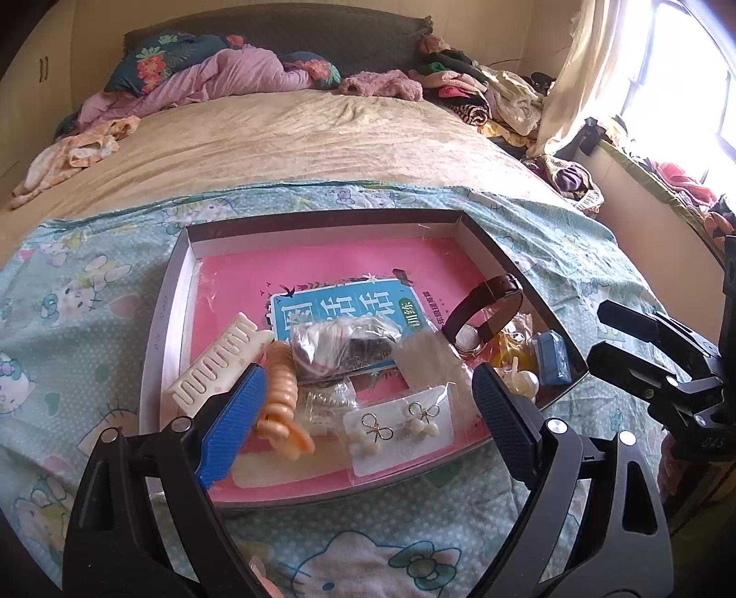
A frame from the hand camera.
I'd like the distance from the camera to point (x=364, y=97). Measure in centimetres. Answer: ~104.8 cm.
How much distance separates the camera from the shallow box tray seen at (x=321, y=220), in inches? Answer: ~10.5 in.
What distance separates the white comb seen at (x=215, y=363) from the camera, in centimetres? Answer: ~13.8 cm.
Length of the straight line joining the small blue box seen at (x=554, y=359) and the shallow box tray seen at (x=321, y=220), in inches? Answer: ~9.4 in.
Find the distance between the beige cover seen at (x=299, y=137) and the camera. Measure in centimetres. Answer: ~52.0 cm.
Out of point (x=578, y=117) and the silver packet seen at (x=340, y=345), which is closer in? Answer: The silver packet seen at (x=340, y=345).
